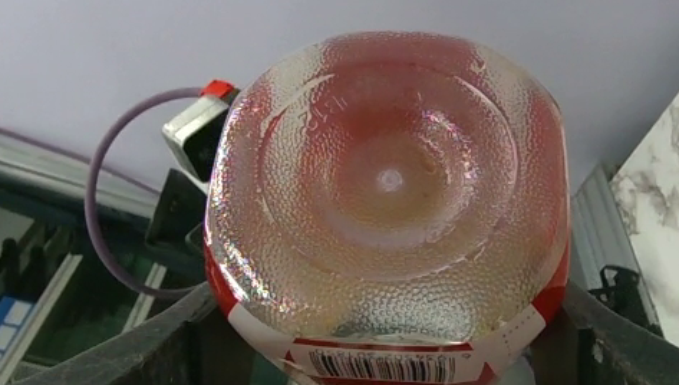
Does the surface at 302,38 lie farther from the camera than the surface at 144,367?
yes
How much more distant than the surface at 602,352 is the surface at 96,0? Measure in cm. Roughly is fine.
about 70 cm
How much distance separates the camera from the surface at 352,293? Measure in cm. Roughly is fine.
about 10 cm
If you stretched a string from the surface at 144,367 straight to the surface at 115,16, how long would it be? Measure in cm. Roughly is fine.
about 78 cm
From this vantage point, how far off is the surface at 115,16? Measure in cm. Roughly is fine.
about 79 cm
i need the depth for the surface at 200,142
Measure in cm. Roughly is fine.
about 40 cm
